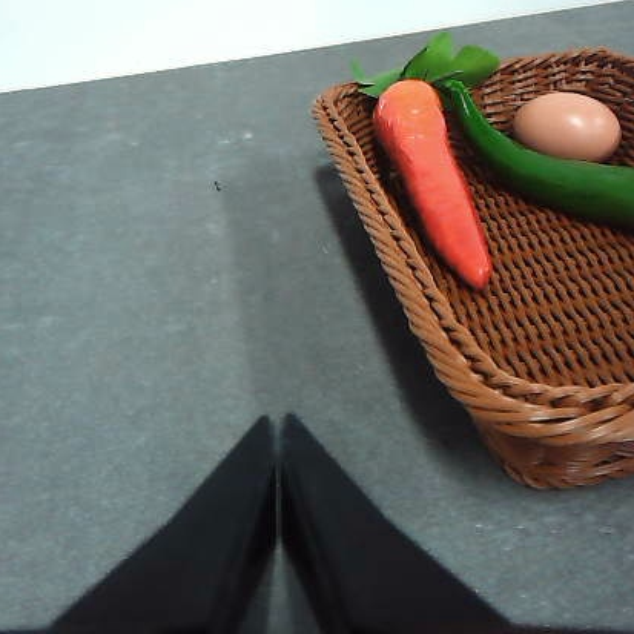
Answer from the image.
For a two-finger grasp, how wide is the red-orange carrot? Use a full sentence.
Edge to edge, the red-orange carrot spans 29 millimeters.

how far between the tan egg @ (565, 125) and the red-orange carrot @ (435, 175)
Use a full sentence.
The tan egg and the red-orange carrot are 96 millimeters apart.

